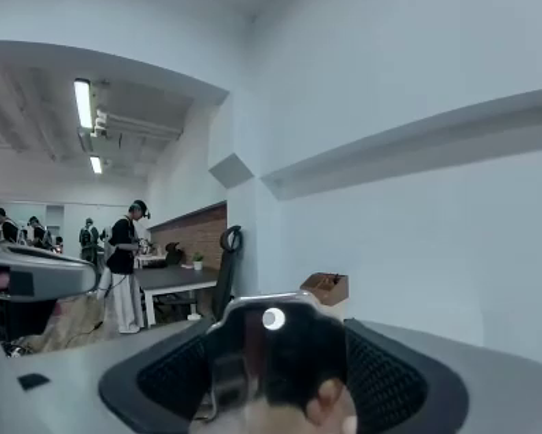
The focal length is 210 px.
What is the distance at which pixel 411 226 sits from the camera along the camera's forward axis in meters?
0.77

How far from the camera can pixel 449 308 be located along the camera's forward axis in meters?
0.61

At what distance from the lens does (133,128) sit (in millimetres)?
2710

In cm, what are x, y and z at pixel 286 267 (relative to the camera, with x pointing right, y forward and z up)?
(10.3, 133.1, -33.4)

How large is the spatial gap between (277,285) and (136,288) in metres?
1.84

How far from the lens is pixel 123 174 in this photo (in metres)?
5.04

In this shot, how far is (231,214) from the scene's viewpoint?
1.52 meters

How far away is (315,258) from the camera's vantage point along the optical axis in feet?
3.79

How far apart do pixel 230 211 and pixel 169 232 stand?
2.64 m

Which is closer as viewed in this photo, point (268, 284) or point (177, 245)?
point (268, 284)

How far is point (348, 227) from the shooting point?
39.58 inches

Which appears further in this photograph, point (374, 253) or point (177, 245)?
point (177, 245)

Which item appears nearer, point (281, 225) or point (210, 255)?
point (281, 225)

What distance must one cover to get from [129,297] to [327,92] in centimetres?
266.6

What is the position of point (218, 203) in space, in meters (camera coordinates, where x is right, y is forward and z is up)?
(-0.490, 1.888, 0.128)

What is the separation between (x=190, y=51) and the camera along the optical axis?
45.52 inches

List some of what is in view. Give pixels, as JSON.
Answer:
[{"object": "dark desk", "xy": [170, 279]}]

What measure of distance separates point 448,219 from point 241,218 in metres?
1.17
